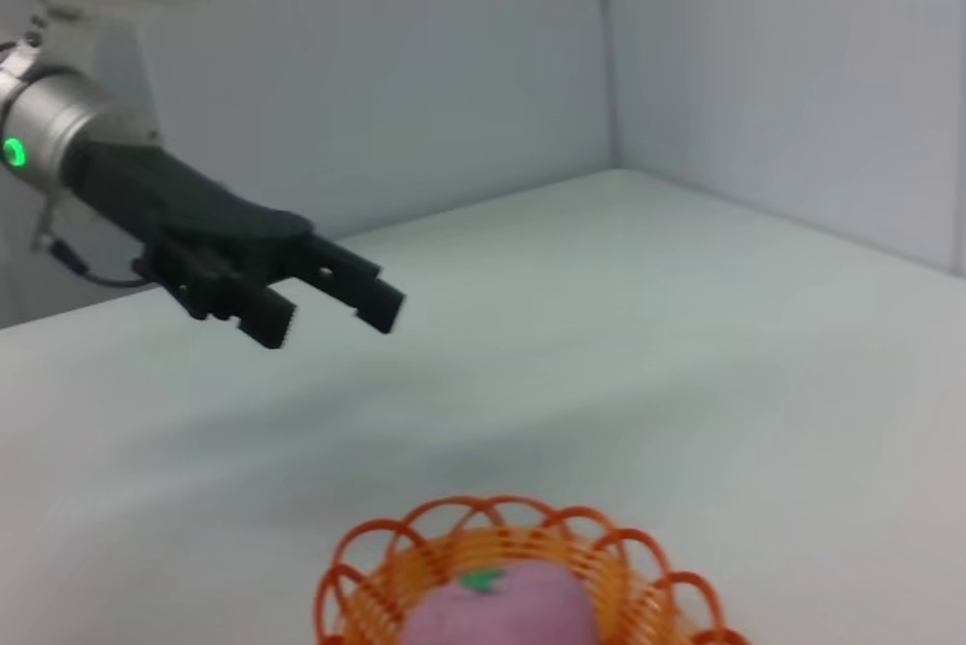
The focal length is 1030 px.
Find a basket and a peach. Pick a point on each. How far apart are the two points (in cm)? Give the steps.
Basket: pixel (648, 606), depth ≈ 35.6 cm
Peach: pixel (498, 635), depth ≈ 31.5 cm
Difference in the image plane ≈ 5.4 cm
Depth difference = 35.6 − 31.5 = 4.1 cm
Straight-line distance = √(difference in the image plane² + depth difference²) = √(5.4² + 4.1²) = 6.8 cm
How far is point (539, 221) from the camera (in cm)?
84.5
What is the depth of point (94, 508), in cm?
52.6
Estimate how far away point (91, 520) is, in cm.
51.5
